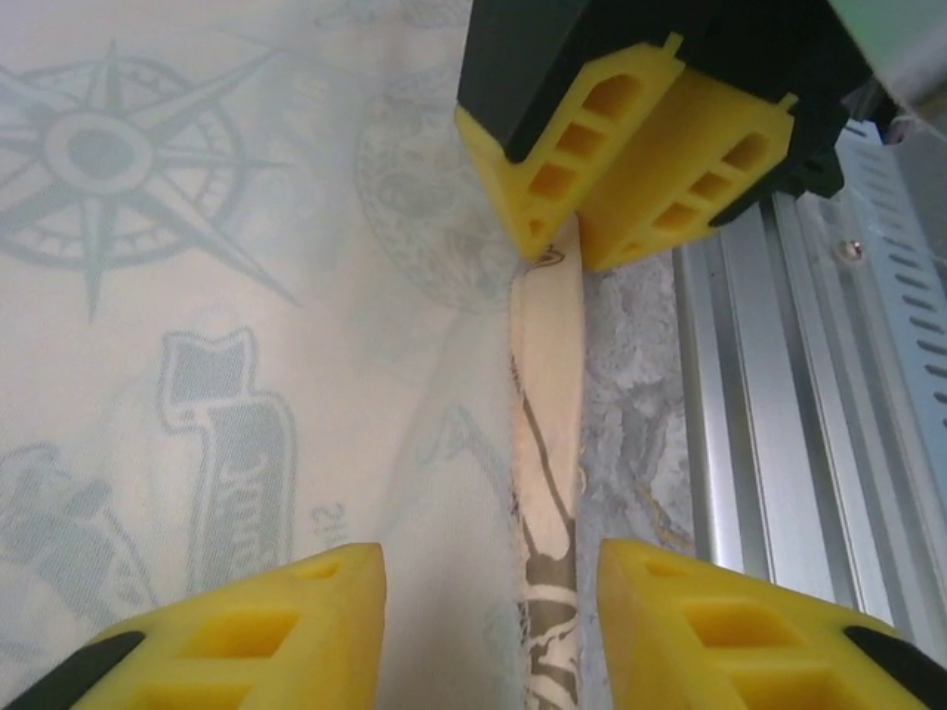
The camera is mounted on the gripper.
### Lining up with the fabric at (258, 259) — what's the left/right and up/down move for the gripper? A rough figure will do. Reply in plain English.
Correction is 6 cm left and 3 cm up.

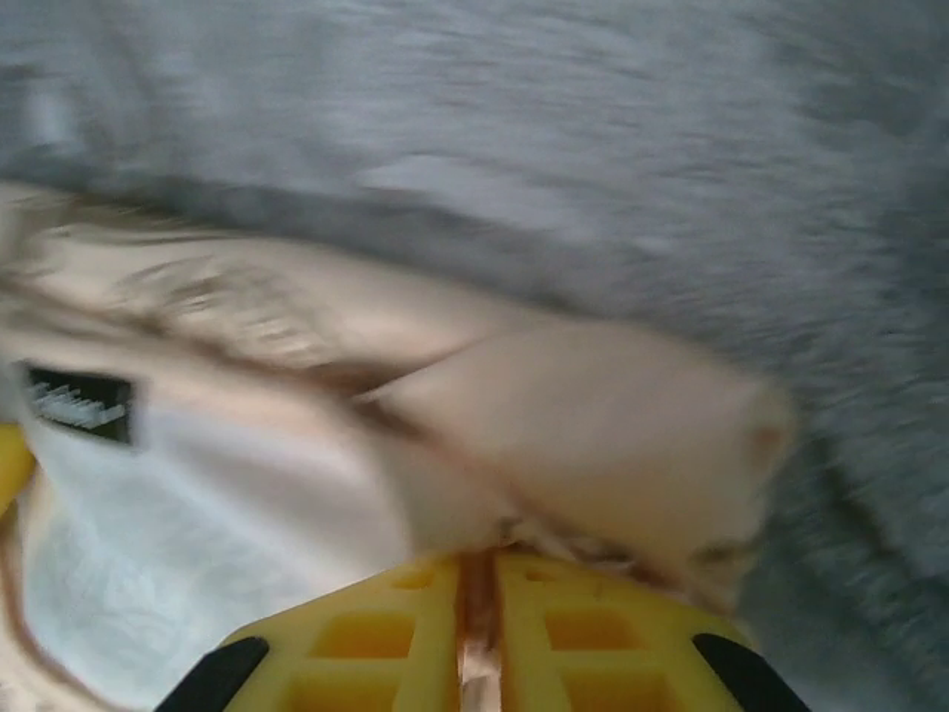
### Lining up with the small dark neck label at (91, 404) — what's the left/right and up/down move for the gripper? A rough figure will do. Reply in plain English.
Correction is 8 cm left and 1 cm up.

